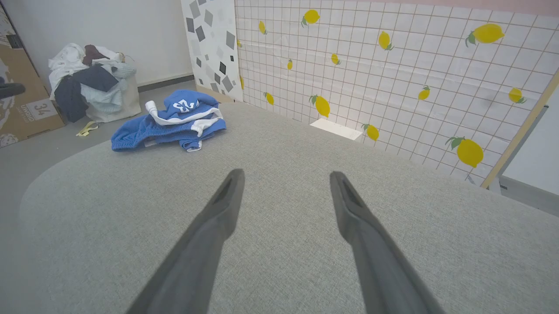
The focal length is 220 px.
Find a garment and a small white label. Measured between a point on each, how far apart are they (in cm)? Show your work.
Garment: at (70, 103), depth ≈ 119.3 cm
Small white label: at (41, 108), depth ≈ 122.5 cm
Difference across the image ≈ 23.0 cm
Depth difference = 122.5 - 119.3 = 3.2 cm
Distance = √(difference across the image² + depth difference²) = √(23.0² + 3.2²) = 23.2 cm
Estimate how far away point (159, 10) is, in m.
1.636
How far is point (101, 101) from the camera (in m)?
1.192
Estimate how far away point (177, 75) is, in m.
1.957
